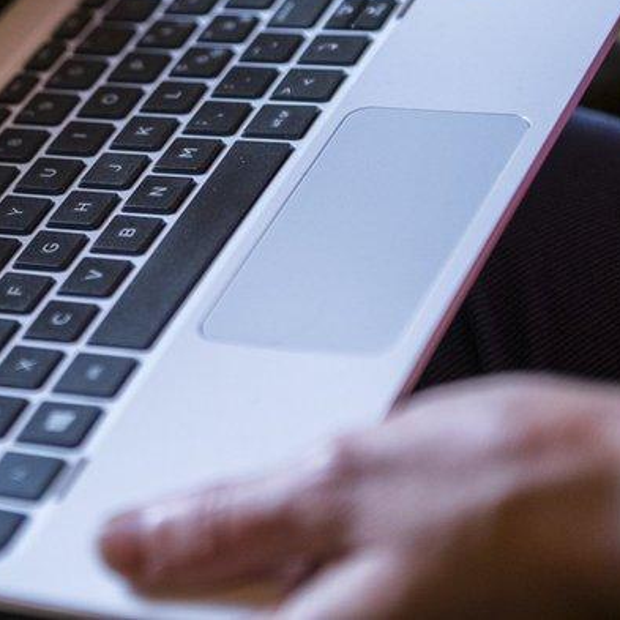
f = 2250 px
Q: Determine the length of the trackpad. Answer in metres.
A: 0.094
